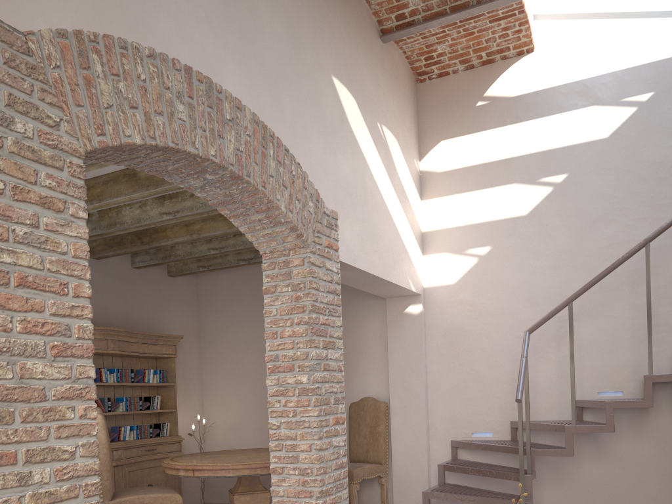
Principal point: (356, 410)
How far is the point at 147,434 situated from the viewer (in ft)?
20.5

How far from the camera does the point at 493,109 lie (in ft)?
18.6

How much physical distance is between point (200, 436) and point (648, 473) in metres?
4.64

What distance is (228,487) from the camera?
23.7ft

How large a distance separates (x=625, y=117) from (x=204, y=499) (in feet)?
19.6

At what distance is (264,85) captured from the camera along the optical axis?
3532 millimetres

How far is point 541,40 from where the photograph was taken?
547 centimetres

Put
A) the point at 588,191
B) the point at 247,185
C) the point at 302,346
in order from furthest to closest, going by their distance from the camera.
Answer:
the point at 588,191 > the point at 302,346 > the point at 247,185

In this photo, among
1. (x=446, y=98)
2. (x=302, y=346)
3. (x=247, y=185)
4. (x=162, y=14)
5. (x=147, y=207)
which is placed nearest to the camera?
(x=162, y=14)

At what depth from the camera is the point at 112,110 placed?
2.49 m

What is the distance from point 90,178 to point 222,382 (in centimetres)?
318

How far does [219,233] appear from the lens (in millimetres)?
5180

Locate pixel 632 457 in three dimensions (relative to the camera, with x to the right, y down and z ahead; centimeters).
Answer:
(245, 41, 527)

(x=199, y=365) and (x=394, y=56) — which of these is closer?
(x=394, y=56)

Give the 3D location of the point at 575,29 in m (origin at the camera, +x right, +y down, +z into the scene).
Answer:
(1.97, -3.43, 5.34)

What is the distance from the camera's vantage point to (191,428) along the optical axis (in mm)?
7126

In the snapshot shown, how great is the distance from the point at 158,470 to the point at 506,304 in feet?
12.9

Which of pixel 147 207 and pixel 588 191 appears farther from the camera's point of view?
pixel 588 191

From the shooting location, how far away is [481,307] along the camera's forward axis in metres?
5.80

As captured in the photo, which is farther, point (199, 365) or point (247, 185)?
point (199, 365)

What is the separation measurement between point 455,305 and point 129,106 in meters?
3.89

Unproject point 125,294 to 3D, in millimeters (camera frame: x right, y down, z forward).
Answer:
(-2433, -1227, 6261)

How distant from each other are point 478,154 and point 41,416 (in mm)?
4966
